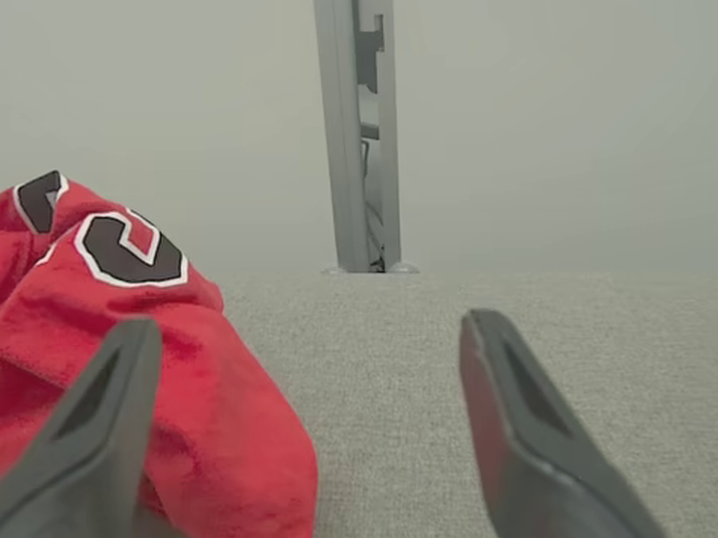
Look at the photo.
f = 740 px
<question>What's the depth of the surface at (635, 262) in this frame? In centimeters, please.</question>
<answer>77.2 cm</answer>
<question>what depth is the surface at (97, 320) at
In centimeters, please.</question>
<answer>22.6 cm</answer>
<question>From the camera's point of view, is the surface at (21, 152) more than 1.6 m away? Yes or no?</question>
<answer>No</answer>
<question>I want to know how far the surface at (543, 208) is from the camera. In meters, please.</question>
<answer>0.762 m</answer>
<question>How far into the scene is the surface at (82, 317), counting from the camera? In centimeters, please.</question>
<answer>22.6 cm</answer>
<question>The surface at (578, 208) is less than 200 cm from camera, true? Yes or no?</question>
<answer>Yes</answer>
